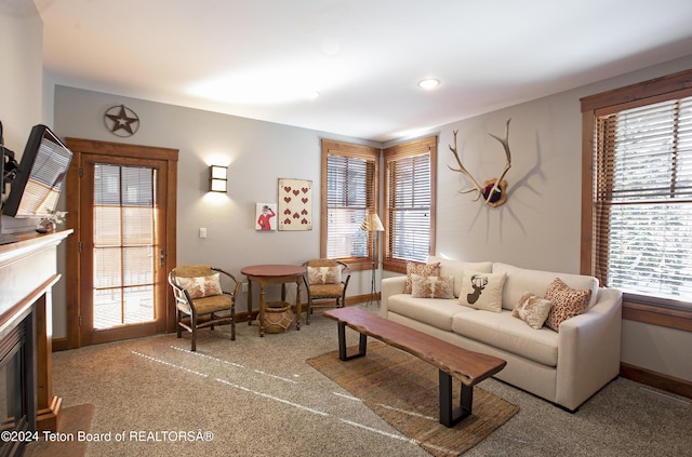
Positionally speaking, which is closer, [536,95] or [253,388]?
[253,388]

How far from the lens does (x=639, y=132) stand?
303 centimetres

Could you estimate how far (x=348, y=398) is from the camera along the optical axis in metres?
2.72

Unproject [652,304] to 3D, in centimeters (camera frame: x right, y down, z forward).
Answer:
(255, 63, 293)

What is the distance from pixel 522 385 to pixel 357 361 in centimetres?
143

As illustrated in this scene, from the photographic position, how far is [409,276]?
433 centimetres

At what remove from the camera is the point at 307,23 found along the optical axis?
235 centimetres

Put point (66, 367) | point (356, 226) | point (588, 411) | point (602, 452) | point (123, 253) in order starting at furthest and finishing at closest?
point (356, 226) → point (123, 253) → point (66, 367) → point (588, 411) → point (602, 452)

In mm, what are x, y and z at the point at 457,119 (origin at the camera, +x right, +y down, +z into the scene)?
(1431, -1397, 4500)

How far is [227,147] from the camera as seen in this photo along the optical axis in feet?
14.7

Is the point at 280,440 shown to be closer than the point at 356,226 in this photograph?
Yes

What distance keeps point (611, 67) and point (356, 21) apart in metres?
2.26

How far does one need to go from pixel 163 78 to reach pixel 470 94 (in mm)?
3010

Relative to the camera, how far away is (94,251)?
3775mm

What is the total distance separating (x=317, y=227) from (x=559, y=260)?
3.10 metres

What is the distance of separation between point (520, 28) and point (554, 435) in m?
2.69

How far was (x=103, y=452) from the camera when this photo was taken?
82.4 inches

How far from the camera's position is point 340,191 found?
216 inches

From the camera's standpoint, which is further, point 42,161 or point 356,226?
point 356,226

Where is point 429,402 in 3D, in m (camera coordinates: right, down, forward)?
(0.63, 1.31, 2.65)

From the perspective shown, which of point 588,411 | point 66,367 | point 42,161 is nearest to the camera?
point 42,161

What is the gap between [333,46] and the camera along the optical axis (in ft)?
8.71

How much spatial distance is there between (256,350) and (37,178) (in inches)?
98.7
